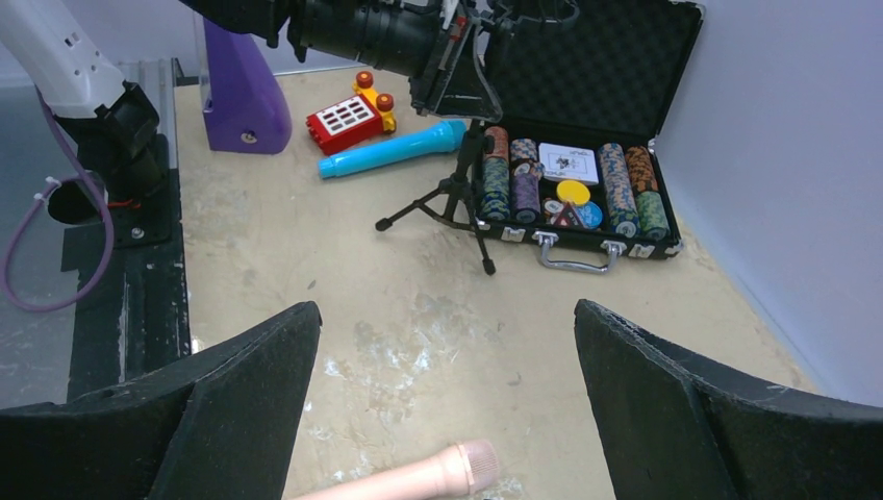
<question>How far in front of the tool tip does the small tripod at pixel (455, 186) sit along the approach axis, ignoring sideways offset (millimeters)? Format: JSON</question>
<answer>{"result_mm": 372}</answer>
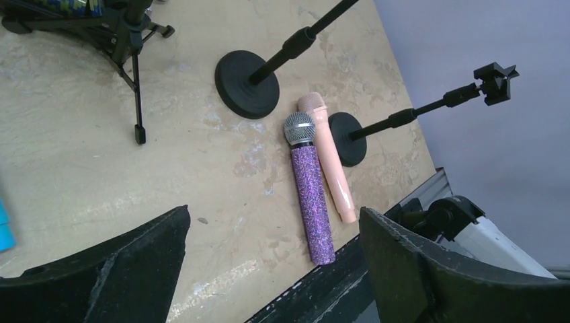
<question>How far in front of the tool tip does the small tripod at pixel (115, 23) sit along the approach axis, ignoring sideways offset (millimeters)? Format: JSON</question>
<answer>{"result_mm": 195}</answer>
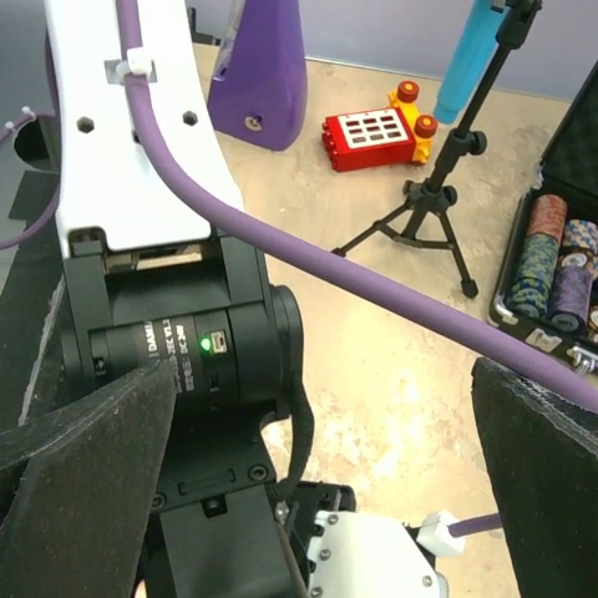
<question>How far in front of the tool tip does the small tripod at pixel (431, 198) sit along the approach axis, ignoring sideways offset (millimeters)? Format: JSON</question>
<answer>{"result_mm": 359}</answer>
